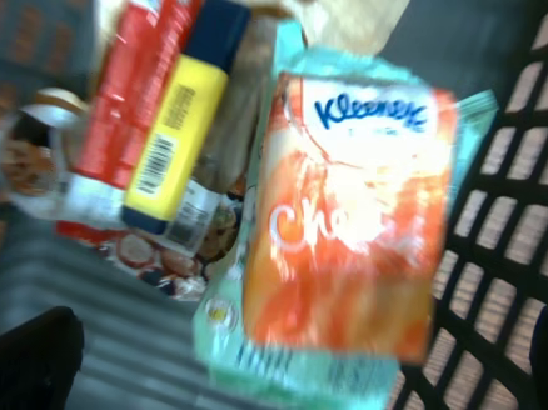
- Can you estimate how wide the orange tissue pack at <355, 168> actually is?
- About 2.0 inches across.
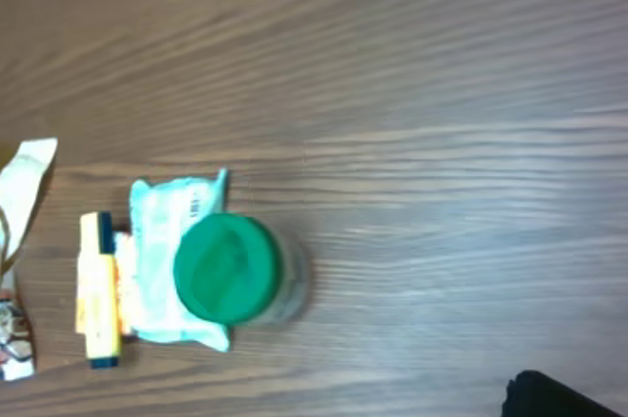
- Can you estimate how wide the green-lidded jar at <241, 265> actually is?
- About 2.4 inches across.
